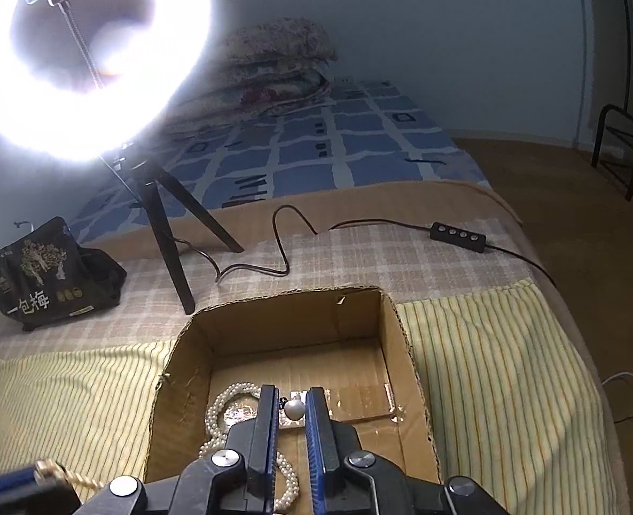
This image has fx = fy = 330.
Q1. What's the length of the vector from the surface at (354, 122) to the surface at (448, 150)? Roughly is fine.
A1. ~31 cm

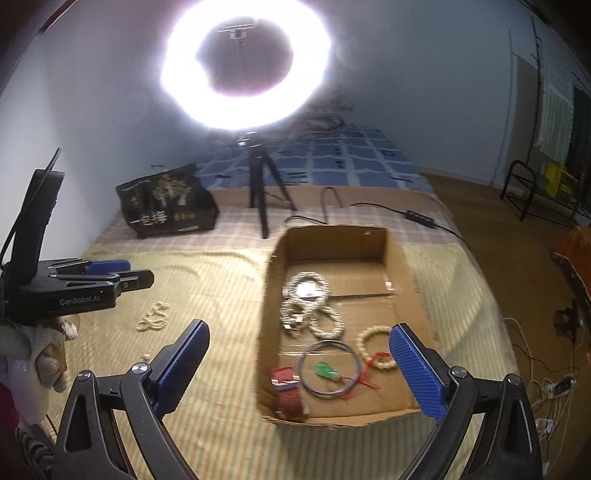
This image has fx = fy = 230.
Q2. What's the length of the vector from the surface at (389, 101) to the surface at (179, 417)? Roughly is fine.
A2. ~180 cm

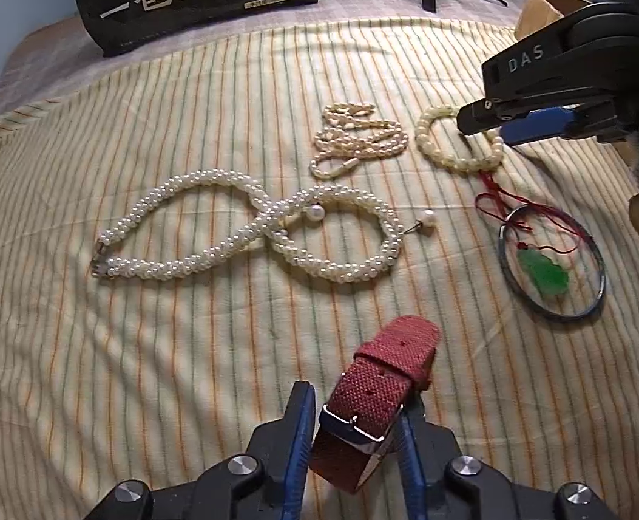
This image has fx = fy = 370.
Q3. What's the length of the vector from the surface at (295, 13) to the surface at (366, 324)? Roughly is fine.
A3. ~32 cm

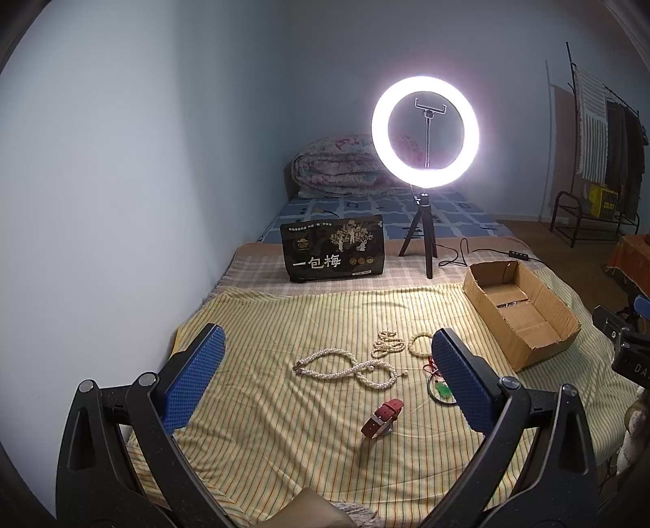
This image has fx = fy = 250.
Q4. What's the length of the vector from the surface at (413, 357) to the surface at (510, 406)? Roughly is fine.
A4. ~36 cm

